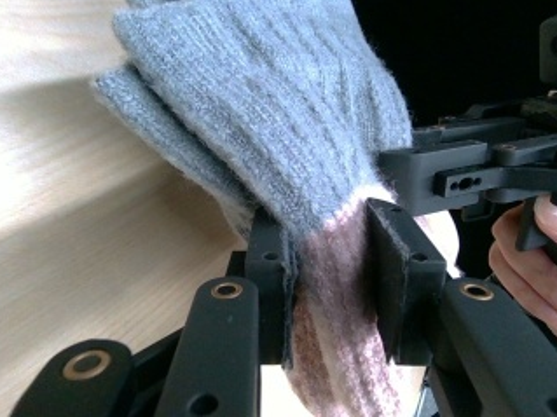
> Of the glove at (275, 110) and the point at (30, 95), is the latter farther from the camera? Answer yes or no.
yes
> Report the depth value at the point at (123, 245). Use centimeters.
13.6 cm
> If I'm looking through this camera, how far away is the point at (486, 323)? Use centimeters.
6.0 cm
> Is the point at (348, 381) nearer to the point the photo was taken from than the point at (152, 201)? Answer yes or no.
yes
